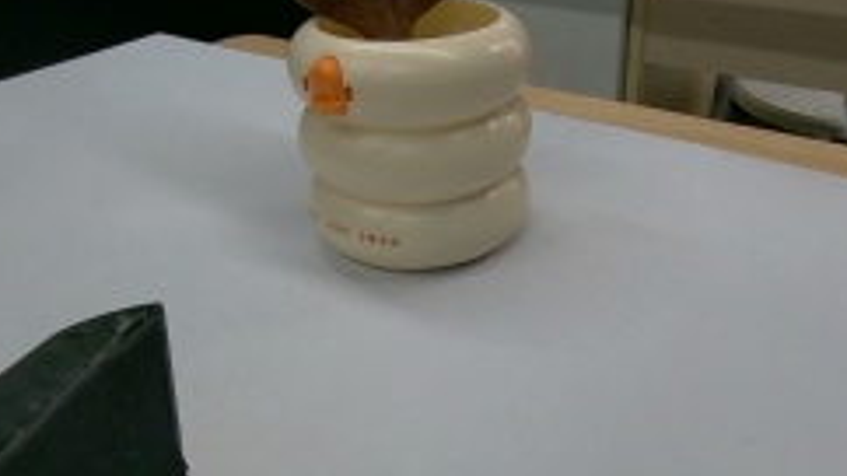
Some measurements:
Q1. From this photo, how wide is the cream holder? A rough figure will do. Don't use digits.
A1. ten centimetres

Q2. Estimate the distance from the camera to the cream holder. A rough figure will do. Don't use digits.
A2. thirty centimetres

